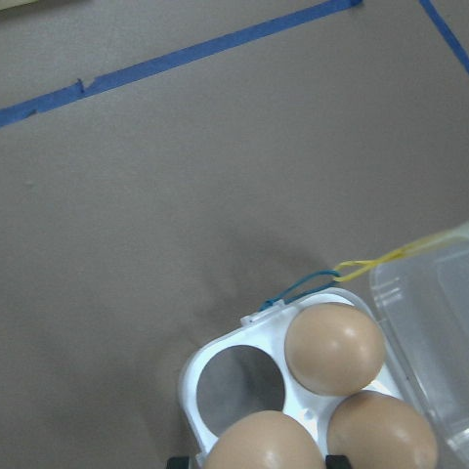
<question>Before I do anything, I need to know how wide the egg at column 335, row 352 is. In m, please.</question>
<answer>0.044 metres</answer>
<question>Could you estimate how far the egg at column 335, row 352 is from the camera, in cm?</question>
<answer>19.8 centimetres</answer>
